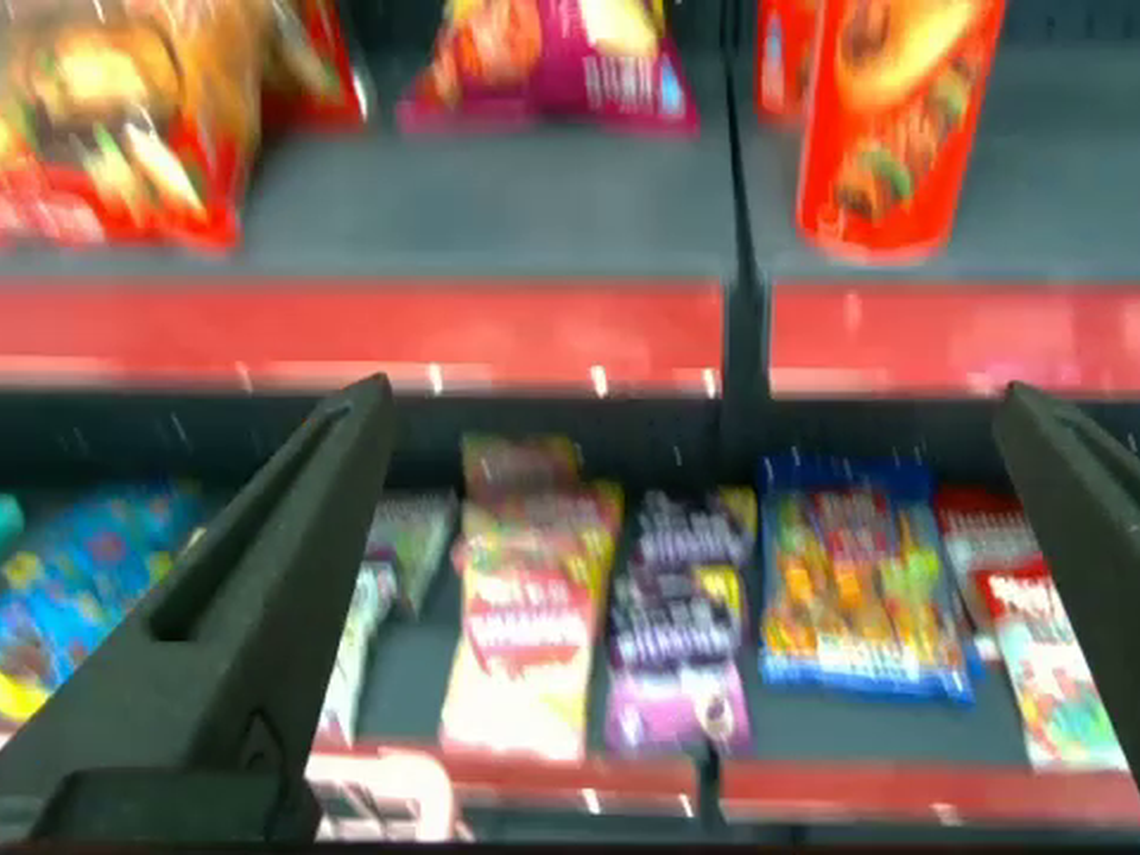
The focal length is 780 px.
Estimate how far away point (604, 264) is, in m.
0.303
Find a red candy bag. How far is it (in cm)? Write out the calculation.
Position in the image: (535, 58)
Endpoints: (428, 66), (680, 66)
Size in the image = 680 - 428 = 252 px
Actual size: about 14.0 cm
Depth = focal length * actual size / size in the image = 780 * 14.0 / 252 = 43.3 cm
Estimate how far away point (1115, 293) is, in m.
0.286
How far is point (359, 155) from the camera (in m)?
0.407
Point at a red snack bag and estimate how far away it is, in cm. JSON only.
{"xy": [906, 48], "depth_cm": 25.8}
